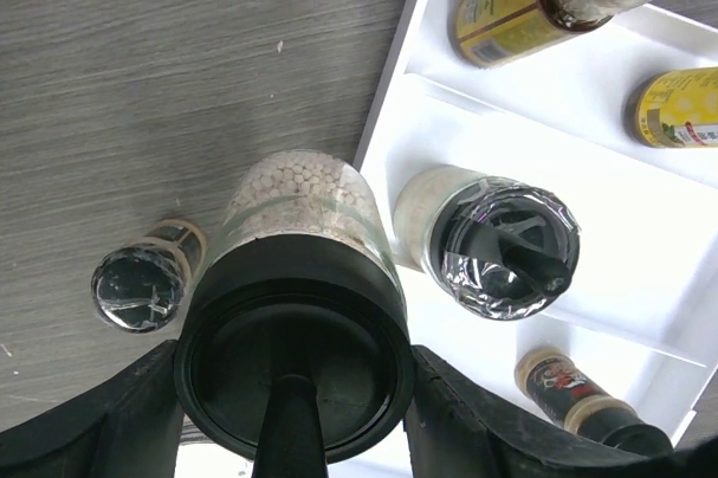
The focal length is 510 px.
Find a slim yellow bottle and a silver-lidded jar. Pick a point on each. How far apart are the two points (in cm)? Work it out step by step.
Slim yellow bottle: pixel (716, 107), depth ≈ 25.1 cm
Silver-lidded jar: pixel (486, 230), depth ≈ 22.2 cm
Offset in the image plane ≈ 14.1 cm
Depth offset = 25.1 - 22.2 = 2.9 cm
Total distance = sqrt(offset in the image plane^2 + depth offset^2) = sqrt(14.1^2 + 2.9^2) = 14.4 cm
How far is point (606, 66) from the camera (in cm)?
30.8
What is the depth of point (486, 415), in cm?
8.6
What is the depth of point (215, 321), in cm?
12.1
